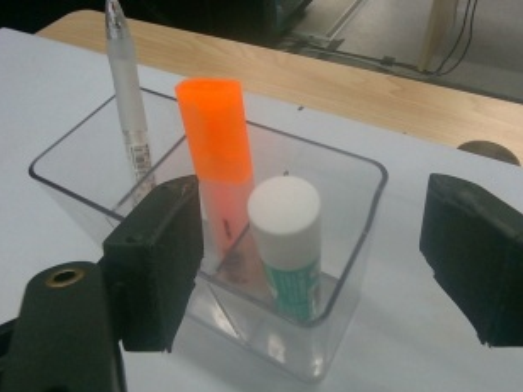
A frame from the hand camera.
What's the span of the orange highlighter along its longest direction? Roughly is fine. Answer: 7 centimeters
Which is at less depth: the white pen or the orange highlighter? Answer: The orange highlighter
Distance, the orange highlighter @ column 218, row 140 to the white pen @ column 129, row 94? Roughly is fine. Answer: 6 centimeters
